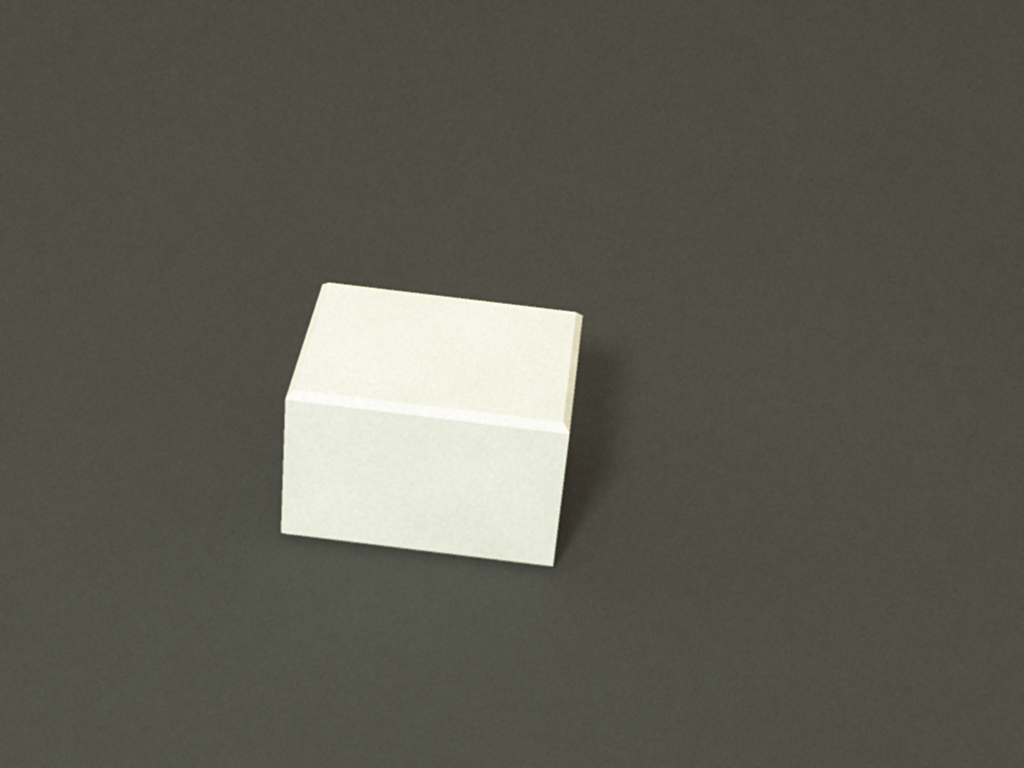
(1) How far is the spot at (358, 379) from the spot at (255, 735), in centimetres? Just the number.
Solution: 6.2
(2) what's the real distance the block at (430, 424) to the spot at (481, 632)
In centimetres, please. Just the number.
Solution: 3.4
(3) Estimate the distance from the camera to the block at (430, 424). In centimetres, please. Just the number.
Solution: 33.6
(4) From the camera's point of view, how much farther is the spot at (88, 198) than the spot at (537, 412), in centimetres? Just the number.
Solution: 10.5
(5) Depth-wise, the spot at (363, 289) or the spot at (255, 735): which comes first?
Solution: spot at (255, 735)
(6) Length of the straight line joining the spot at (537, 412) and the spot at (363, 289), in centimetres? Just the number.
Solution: 4.6
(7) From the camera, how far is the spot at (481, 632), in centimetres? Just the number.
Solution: 33.5
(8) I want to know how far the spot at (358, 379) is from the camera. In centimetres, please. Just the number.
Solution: 34.0
